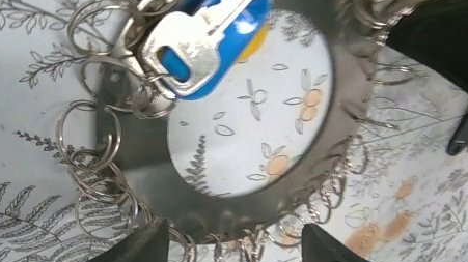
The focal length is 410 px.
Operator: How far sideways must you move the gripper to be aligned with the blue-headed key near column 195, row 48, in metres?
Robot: left by 0.012 metres
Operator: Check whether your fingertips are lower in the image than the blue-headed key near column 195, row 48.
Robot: yes
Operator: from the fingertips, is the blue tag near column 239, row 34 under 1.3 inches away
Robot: no
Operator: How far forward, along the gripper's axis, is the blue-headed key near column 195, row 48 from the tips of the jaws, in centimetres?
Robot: approx. 3.6 centimetres
